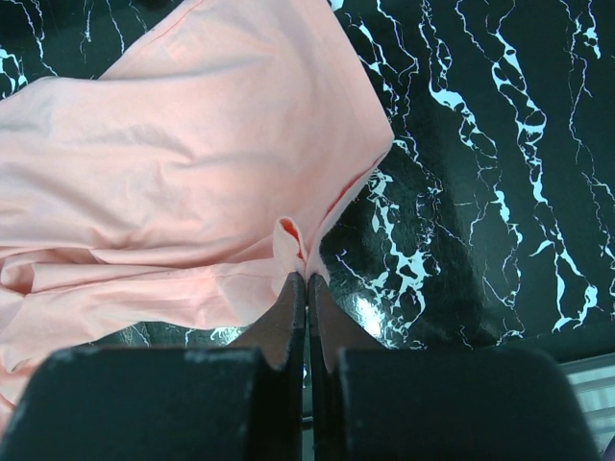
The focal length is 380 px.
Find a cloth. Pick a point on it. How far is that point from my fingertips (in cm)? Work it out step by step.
Where the fingertips would meet: at (306, 283), depth: about 14.9 cm
Cloth: at (180, 180), depth: about 35.6 cm
Ahead = object depth - fingertip depth = 35.6 - 14.9 = 20.7 cm
Right of the fingertips: about -12.3 cm
Down from the fingertips: about -7.1 cm
Distance = sqrt(ahead^2 + right^2 + down^2) = sqrt(20.7^2 + (-12.3)^2 + (-7.1)^2) = 25.1 cm
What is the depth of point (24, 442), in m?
0.030
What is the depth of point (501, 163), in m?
0.334
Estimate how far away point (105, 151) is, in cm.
35.2
